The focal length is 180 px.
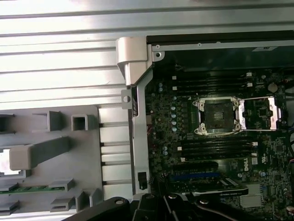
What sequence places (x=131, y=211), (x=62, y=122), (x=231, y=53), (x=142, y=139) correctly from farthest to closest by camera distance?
(x=62, y=122) → (x=231, y=53) → (x=142, y=139) → (x=131, y=211)

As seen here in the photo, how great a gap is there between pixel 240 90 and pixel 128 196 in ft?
1.03

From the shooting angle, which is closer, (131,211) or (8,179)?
(131,211)

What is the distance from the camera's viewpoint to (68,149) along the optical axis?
36.9cm

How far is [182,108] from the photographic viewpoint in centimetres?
35.8

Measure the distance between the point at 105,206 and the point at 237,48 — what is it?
0.22 meters

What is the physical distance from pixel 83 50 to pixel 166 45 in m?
0.23

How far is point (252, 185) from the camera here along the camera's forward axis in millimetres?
355

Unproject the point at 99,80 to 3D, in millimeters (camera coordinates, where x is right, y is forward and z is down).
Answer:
(-99, 381, -67)

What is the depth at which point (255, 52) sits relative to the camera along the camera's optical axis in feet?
0.83

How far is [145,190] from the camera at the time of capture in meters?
0.21

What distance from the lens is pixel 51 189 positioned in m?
0.35

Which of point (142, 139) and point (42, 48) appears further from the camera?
point (42, 48)

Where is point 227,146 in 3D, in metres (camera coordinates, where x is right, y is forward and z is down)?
(0.161, 0.360, 0.066)

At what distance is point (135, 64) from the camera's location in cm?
21.5

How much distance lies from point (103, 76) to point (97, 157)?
0.17 metres

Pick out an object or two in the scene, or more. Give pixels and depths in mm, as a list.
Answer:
- socket [215, 115]: 362 mm

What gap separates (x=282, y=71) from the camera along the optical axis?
0.37 meters
